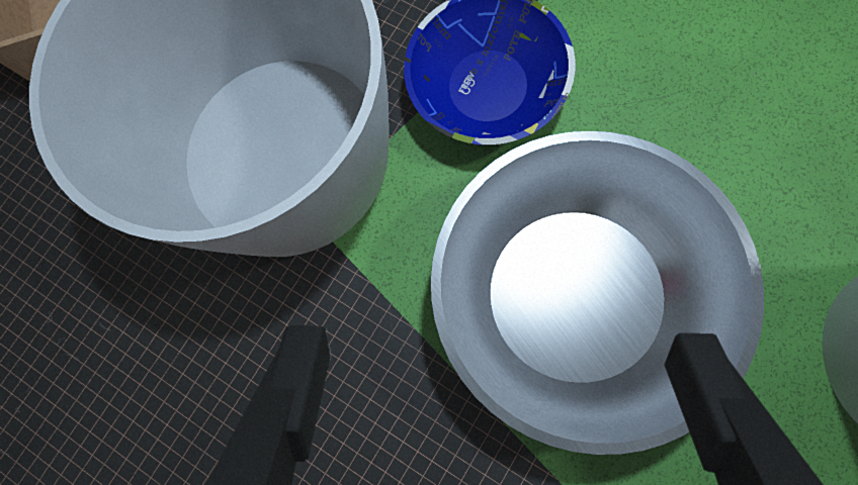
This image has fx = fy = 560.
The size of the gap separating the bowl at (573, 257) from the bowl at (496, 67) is 13 millimeters.
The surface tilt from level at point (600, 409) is 50°.
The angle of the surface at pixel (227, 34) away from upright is 9°.
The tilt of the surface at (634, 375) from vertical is 50°.
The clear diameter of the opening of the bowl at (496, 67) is 81 millimeters.
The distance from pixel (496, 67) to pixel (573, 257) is 113 millimeters.
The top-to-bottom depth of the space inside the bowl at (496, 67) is 22 millimeters.
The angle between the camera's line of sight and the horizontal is 77°.
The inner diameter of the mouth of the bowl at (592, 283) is 130 millimeters.
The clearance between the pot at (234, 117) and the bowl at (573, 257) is 40 millimeters.
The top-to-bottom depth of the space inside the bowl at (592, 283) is 43 millimeters.
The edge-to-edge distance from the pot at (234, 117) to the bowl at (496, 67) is 12 millimeters.
